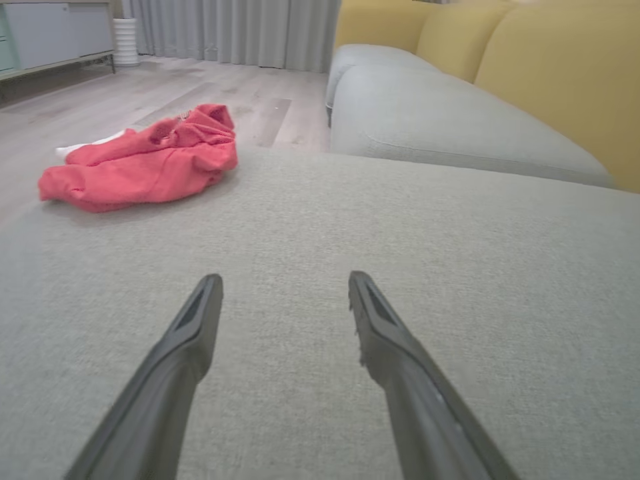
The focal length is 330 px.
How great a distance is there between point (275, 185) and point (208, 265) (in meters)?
0.147

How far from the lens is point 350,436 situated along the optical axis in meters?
0.169

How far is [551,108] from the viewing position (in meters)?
1.035

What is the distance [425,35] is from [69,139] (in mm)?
2415

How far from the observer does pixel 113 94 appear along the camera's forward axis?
2.035 meters

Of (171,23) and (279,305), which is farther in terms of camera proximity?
(171,23)

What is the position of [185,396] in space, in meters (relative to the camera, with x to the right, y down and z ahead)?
(-0.030, 0.035, 0.068)

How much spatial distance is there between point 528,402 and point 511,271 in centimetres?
11.5

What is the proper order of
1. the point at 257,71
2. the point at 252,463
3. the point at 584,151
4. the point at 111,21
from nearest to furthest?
the point at 252,463 → the point at 584,151 → the point at 111,21 → the point at 257,71

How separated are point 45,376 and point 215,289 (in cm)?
15.7

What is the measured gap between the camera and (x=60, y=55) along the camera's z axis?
6.365 ft

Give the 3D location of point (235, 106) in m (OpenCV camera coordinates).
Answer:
(-0.548, -0.862, 2.080)

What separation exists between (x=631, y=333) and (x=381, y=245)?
0.613ft

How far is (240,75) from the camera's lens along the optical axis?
118.69 inches

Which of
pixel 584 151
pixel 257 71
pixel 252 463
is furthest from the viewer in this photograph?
pixel 257 71

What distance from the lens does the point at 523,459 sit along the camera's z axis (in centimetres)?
17.3

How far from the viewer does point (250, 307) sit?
0.218 meters

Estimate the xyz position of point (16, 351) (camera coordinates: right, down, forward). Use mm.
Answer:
(-184, 68, 171)

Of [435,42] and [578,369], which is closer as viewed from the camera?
[578,369]

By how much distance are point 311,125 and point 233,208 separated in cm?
170.0

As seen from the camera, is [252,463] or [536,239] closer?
[252,463]

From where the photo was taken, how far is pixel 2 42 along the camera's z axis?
1.522 metres

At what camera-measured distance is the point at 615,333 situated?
24.3cm
